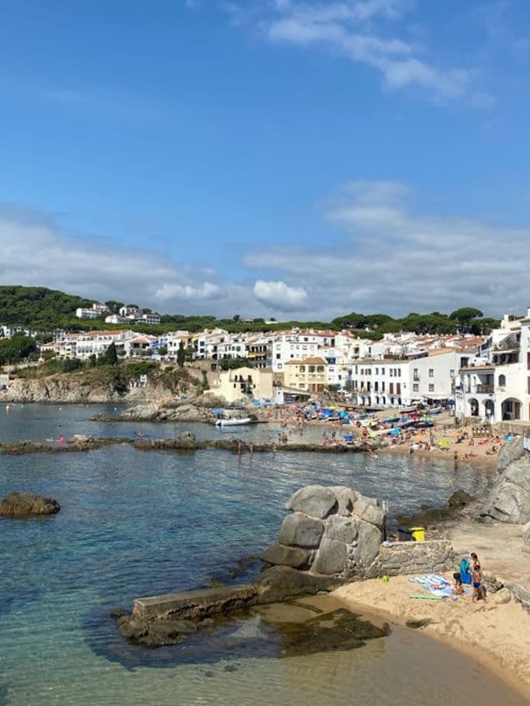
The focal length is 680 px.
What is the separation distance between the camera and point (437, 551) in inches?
910

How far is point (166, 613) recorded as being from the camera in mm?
18878

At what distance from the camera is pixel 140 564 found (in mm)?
24958

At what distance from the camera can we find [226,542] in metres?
28.8

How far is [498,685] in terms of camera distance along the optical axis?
15.5m

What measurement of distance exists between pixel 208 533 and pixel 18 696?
16.0m

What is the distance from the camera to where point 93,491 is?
135ft

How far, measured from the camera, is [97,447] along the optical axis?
213 feet

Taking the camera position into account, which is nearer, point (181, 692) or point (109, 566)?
point (181, 692)

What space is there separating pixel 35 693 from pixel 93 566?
993 cm

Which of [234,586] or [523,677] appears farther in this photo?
[234,586]

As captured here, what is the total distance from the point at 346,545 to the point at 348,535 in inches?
12.9

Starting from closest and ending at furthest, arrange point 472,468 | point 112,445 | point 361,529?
point 361,529, point 472,468, point 112,445

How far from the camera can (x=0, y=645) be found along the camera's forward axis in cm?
1728

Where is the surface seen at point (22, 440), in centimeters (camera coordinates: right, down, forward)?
(-2552, 926, 7071)

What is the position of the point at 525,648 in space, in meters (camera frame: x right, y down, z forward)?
(6.26, 7.12, 16.87)

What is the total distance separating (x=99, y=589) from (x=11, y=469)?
31149 millimetres

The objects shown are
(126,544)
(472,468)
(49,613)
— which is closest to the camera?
(49,613)

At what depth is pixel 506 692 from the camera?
49.7 feet

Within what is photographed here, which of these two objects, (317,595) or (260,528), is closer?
(317,595)

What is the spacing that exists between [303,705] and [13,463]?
43.8 meters

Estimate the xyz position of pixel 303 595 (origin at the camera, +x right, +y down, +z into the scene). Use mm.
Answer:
(1169, 7571, 21466)

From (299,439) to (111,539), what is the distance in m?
46.4
